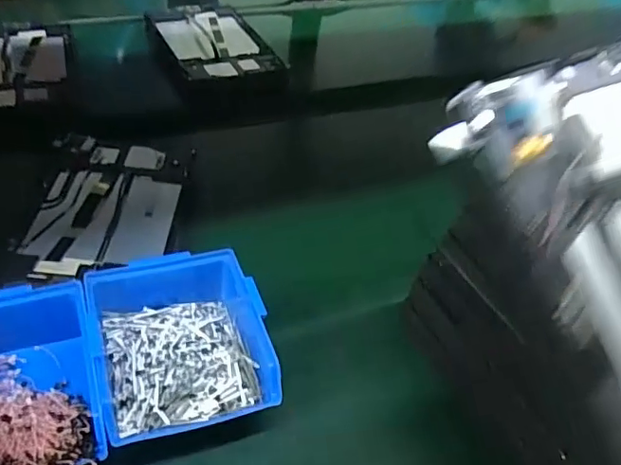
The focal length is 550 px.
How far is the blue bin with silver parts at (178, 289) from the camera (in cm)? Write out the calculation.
Edges: (93, 362), (265, 324)
True size: about 13.7 cm
Size in pixels = sqrt((265 - 93)^2 + (362 - 324)^2) = 176 px
Depth = focal length * true size / size in pixels = 550 * 13.7 / 176 = 42.8 cm
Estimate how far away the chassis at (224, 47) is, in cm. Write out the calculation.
Edges: (160, 62), (284, 62)
True size: about 18.9 cm
Size in pixels = 284 - 160 = 124 px
Depth = focal length * true size / size in pixels = 550 * 18.9 / 124 = 83.8 cm
